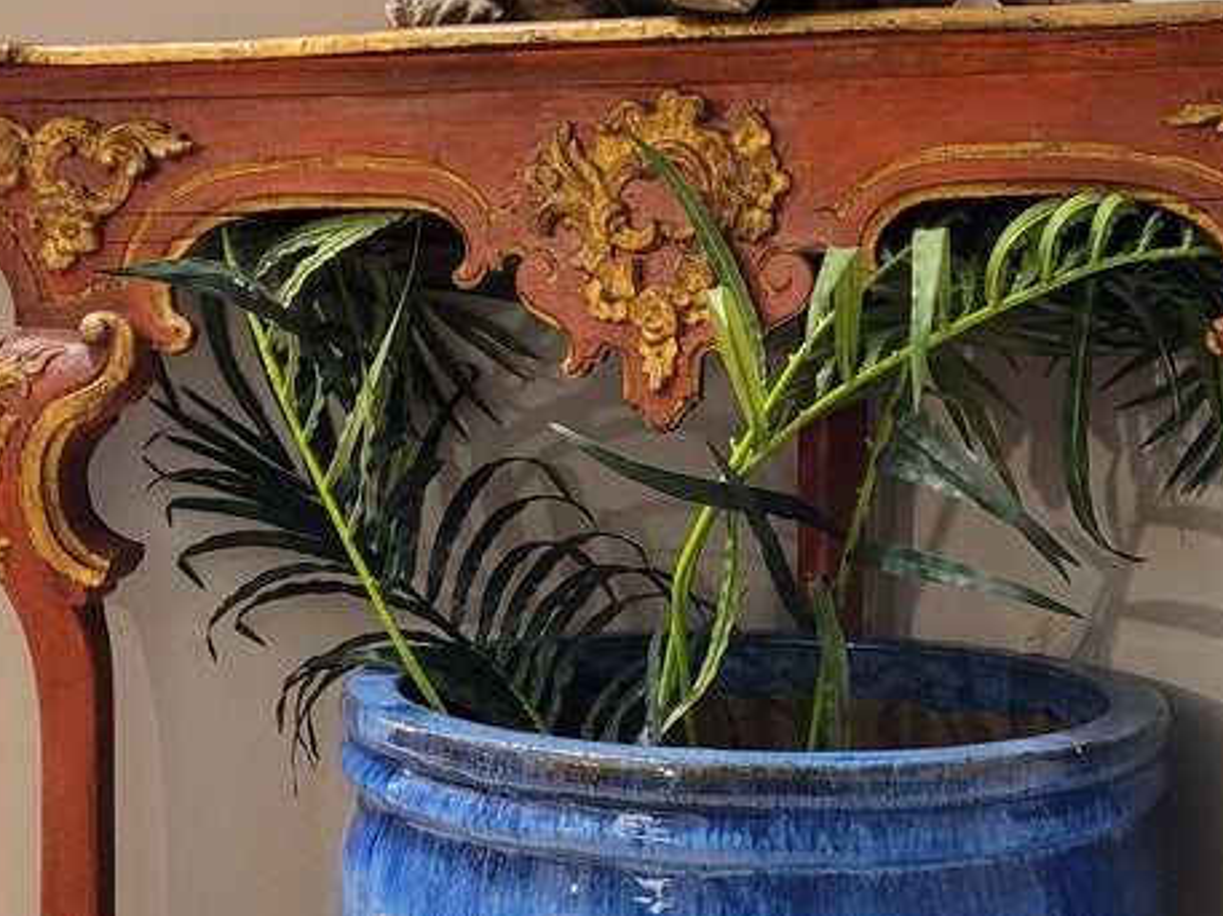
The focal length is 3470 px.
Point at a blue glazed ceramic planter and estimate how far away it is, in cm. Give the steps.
Pixel: (758, 855)
Edges: (341, 879), (1144, 839)
Apparent size = √((1144 - 341)² + (879 - 839)²) = 804 px
True size ≈ 45.0 cm
Distance from the camera = focal length · true size / apparent size = 3470 · 45.0 / 804 = 194.2 cm
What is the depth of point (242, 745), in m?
2.477
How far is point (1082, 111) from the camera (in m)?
1.954
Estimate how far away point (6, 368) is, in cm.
226.1
